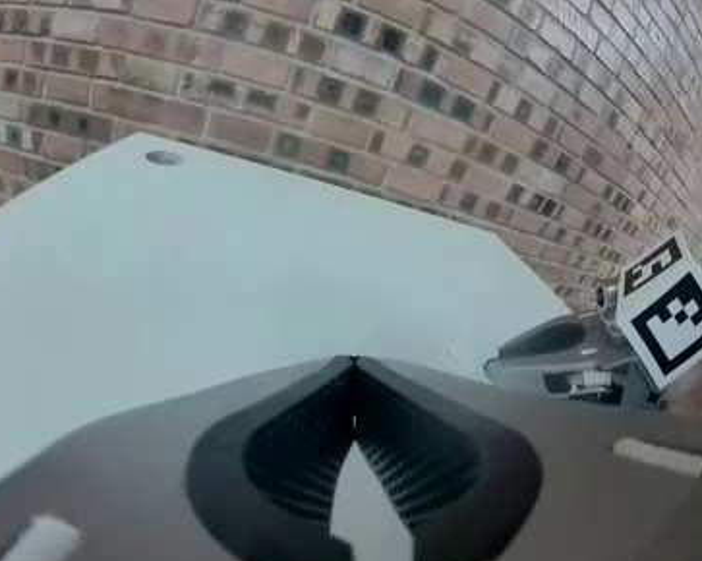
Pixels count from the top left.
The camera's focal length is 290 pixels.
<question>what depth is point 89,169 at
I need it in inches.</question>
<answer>10.7 in</answer>
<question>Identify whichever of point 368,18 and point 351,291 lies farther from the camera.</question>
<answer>point 368,18</answer>
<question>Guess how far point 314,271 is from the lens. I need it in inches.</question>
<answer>12.0 in</answer>
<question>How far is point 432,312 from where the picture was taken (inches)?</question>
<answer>12.8 in</answer>
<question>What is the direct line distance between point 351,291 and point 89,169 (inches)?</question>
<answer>14.0 in</answer>
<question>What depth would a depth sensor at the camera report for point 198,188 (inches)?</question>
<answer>13.4 in</answer>
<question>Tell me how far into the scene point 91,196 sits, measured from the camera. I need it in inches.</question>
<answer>9.6 in</answer>
